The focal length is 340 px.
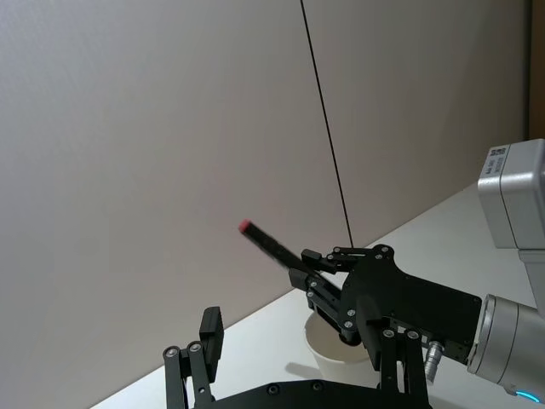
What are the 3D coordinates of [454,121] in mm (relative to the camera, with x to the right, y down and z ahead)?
(373, -161, 689)

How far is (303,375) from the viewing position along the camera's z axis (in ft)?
1.309

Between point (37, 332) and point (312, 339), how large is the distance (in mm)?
327

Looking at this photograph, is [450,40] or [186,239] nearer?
[186,239]

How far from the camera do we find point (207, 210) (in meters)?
0.470

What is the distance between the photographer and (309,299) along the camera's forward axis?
0.257 m

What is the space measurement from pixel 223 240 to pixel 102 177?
0.181 metres

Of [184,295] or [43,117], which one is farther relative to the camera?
[184,295]

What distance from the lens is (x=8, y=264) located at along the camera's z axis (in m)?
0.366

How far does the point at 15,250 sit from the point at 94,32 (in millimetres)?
257

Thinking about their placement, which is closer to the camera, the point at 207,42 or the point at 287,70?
the point at 207,42

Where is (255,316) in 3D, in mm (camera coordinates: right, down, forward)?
(-29, 182, 521)

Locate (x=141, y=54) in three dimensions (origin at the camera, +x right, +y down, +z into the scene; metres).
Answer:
(-0.158, -0.174, 0.399)

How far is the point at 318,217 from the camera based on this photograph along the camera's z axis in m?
0.564

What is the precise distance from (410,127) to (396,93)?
73mm

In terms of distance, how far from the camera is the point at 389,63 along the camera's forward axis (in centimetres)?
58.2

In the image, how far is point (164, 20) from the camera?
1.330 feet

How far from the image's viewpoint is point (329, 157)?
555mm

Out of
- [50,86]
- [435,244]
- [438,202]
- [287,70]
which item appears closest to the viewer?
[50,86]

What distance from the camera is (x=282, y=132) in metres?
0.507

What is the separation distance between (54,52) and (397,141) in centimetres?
53.9

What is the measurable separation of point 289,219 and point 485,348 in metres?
0.357

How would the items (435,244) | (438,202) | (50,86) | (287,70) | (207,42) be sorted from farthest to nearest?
1. (438,202)
2. (435,244)
3. (287,70)
4. (207,42)
5. (50,86)
